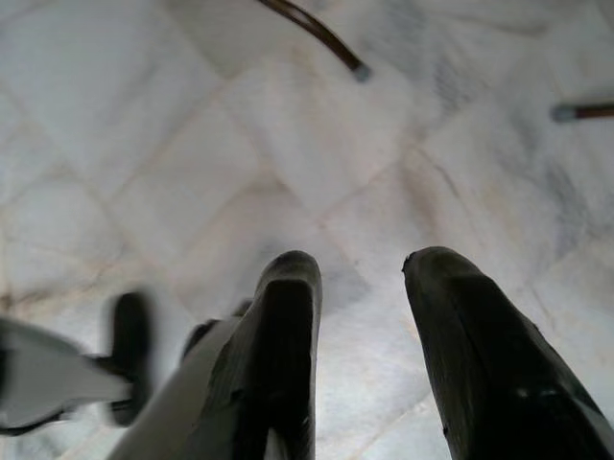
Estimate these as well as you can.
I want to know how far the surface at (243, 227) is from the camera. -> 25 in
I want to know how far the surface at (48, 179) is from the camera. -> 26 in
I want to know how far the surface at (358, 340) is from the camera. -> 25 in
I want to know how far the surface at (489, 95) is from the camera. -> 25 in
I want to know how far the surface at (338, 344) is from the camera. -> 25 in
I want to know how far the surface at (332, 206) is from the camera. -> 25 in
